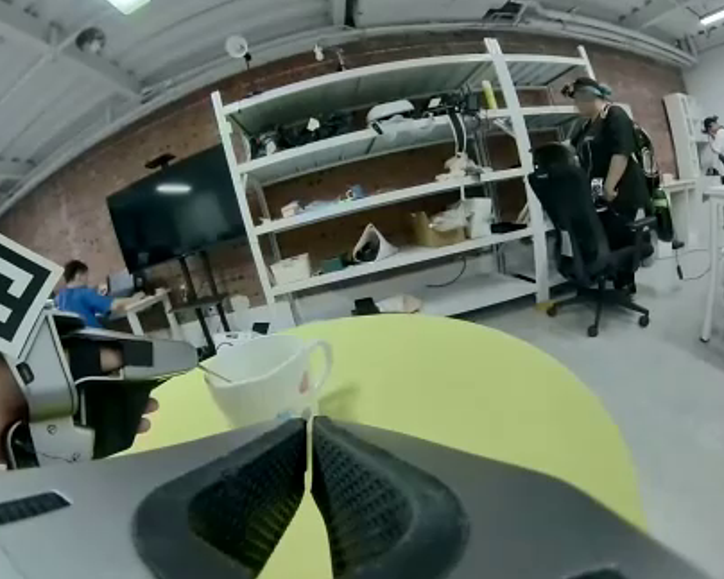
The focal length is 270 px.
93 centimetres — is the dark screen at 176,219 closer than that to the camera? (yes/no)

no

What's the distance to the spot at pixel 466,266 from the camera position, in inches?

roughly 102.2 inches

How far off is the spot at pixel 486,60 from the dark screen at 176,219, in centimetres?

roughly 270.5 centimetres

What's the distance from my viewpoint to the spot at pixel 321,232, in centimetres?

roughly 238.7 centimetres

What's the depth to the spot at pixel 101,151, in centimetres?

roughly 188.5 centimetres

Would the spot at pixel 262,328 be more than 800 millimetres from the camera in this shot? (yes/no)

yes

